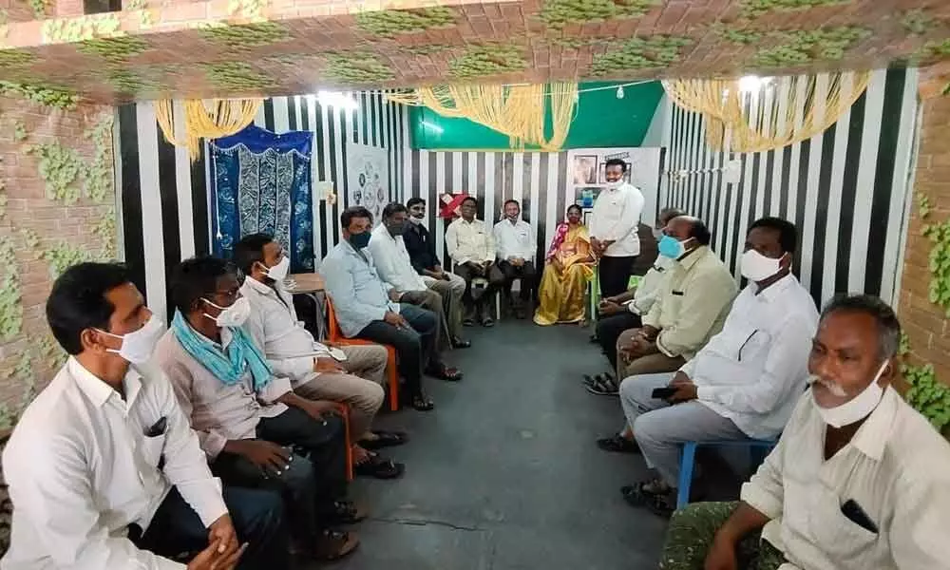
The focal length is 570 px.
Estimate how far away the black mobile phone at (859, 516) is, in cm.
132.8
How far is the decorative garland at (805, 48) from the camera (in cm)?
160.8
